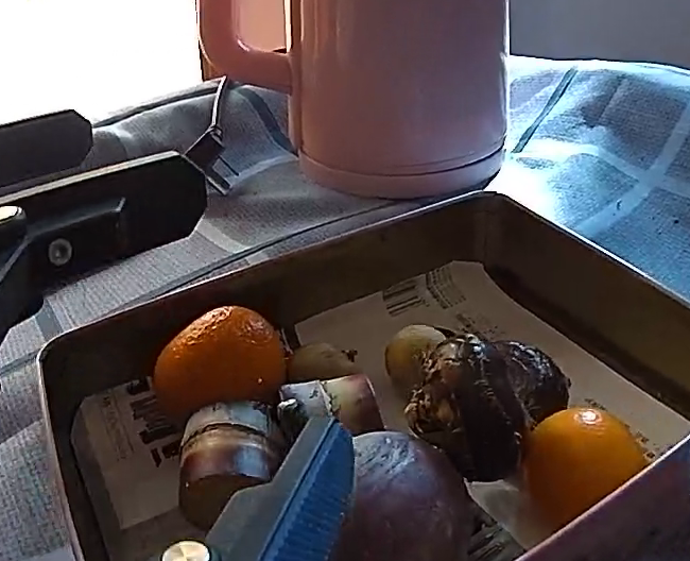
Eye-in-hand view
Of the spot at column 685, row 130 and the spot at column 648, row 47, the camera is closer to the spot at column 685, row 130.
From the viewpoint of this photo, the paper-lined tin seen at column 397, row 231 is 263mm away.
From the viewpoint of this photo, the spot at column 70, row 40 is 1058mm away.
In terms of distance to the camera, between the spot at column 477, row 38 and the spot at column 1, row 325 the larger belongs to the spot at column 477, row 38.
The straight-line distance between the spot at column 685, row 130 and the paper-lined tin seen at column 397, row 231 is 209mm.
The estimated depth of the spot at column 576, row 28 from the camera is 1070mm.
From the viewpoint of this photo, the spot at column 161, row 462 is 222mm away.
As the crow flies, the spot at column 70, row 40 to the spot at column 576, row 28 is 929mm.
